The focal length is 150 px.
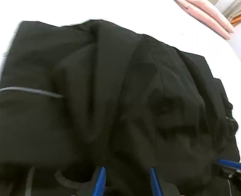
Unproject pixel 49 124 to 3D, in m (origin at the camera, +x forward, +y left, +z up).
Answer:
(0.136, 0.070, -0.023)

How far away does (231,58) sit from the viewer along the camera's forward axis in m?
0.875

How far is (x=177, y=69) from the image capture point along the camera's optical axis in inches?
7.62

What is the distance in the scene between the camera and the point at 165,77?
0.555ft

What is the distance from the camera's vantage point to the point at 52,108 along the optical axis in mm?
147

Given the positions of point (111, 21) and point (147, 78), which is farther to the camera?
point (111, 21)

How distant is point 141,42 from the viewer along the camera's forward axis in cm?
20.6

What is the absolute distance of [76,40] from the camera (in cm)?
21.2

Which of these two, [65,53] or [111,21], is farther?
[111,21]

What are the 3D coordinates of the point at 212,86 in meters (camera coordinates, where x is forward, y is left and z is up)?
(0.233, -0.159, 0.027)

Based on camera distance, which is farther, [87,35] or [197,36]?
[197,36]

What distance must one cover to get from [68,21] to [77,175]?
34.7 centimetres

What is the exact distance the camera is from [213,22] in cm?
95.9

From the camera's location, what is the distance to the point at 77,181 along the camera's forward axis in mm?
145

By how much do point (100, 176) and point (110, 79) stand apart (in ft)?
0.326

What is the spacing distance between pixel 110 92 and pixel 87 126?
41 millimetres

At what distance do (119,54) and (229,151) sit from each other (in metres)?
0.302
